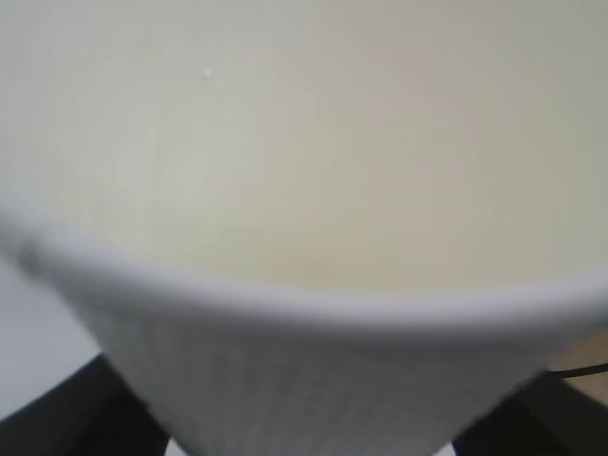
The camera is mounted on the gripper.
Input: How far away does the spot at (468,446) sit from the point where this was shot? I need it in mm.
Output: Around 98 mm.
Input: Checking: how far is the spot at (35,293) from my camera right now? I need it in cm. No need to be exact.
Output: Around 32 cm.
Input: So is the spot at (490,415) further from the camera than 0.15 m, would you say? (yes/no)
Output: No.
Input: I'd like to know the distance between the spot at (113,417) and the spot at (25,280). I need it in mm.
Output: Close to 288 mm.
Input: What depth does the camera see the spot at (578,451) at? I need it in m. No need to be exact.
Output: Somewhere near 0.07 m.
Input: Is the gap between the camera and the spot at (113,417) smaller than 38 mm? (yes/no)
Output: No.
